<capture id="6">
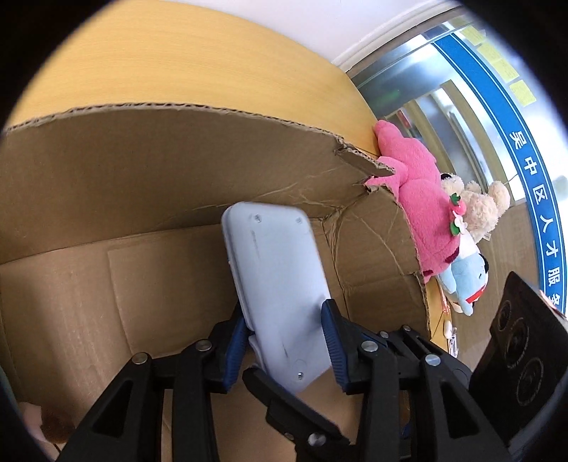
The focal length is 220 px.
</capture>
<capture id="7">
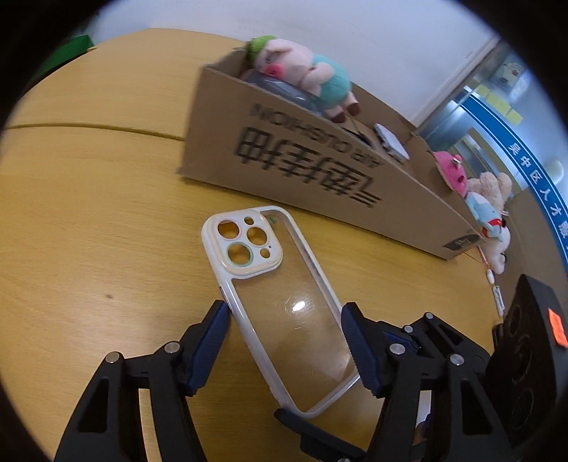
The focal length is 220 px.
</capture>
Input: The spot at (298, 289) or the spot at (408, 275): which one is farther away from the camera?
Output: the spot at (408, 275)
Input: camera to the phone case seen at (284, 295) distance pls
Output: around 15.0 cm
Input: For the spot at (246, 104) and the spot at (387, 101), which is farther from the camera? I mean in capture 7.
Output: the spot at (387, 101)
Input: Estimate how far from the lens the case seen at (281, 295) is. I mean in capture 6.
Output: around 10.8 cm
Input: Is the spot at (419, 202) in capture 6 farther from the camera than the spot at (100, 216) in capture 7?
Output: yep
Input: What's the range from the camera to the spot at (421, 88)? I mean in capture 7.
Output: around 68.4 cm
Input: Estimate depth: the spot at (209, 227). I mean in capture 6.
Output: around 13.1 cm
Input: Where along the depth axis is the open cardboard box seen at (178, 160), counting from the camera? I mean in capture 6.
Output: around 7.4 cm
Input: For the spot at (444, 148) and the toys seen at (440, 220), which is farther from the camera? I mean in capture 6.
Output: the spot at (444, 148)
